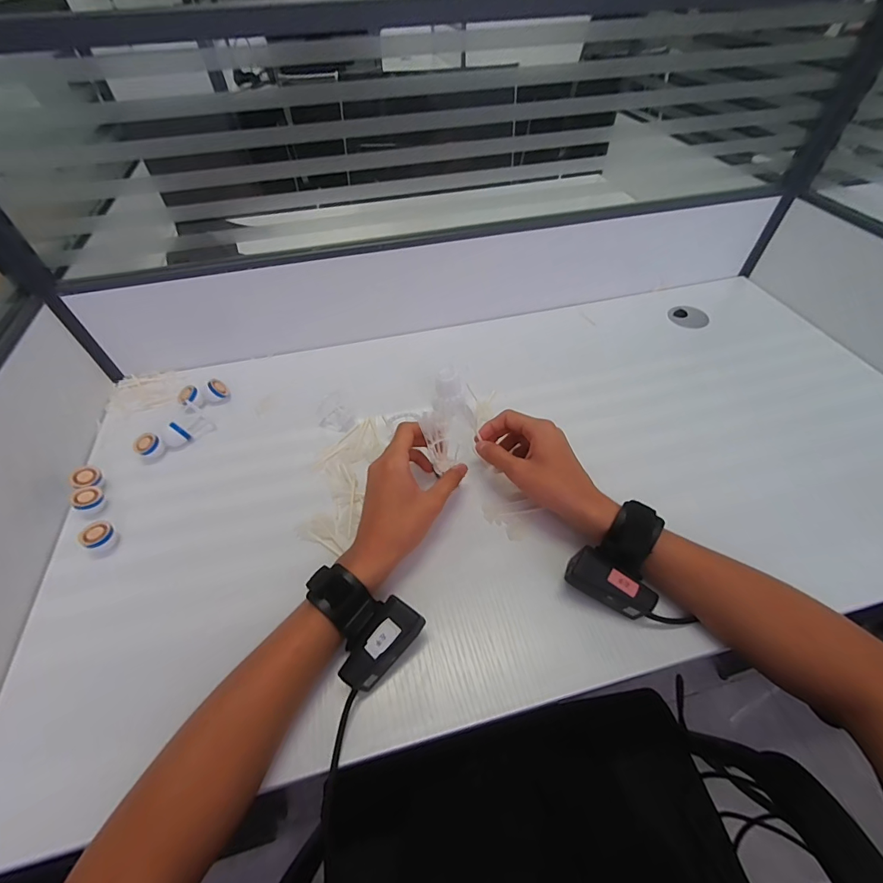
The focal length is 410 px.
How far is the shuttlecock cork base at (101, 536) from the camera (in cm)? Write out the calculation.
Endpoints: (77, 538), (119, 538)
Real size: about 4.1 cm
Size in the image = 119 - 77 = 42 px
Distance from the camera = focal length * real size / size in the image = 410 * 4.1 / 42 = 40.0 cm
